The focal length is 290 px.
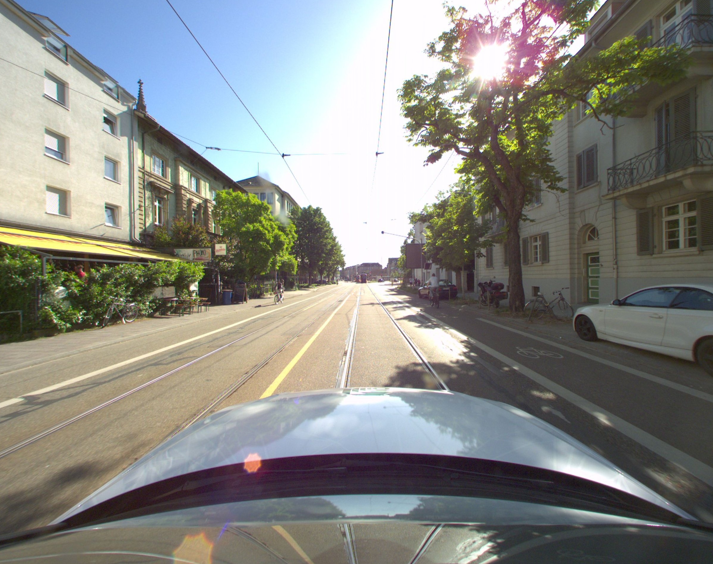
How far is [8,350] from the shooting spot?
24.3 ft

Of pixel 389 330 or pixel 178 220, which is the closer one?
pixel 389 330

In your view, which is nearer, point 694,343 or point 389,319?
point 694,343

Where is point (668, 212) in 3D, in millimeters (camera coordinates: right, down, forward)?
(10996, -2412, 9919)

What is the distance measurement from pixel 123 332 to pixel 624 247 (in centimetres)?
1872

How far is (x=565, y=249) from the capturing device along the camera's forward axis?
46.3 feet

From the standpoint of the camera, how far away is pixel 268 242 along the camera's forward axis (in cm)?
2496

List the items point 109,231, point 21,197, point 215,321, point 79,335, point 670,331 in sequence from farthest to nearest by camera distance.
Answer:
point 109,231
point 21,197
point 215,321
point 79,335
point 670,331

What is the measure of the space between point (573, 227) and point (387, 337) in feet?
40.1

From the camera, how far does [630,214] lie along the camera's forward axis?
10825 mm

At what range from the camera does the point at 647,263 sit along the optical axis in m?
10.3

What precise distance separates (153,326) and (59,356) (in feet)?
13.4

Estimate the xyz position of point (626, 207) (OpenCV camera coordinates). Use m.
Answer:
(10.54, -2.87, 11.01)

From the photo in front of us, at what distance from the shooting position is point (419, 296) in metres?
23.5

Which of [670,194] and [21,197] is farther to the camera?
[21,197]

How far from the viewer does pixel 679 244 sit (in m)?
9.29

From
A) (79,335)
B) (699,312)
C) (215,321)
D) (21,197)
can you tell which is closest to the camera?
(699,312)

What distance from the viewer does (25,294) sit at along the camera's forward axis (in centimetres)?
901

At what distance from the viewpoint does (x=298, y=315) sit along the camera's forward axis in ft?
41.2

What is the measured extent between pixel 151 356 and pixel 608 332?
9.77m

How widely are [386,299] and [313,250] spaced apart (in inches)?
1304

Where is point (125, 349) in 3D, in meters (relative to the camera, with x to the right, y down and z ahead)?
(-5.78, 1.67, 7.33)

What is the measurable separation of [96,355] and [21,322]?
4522mm
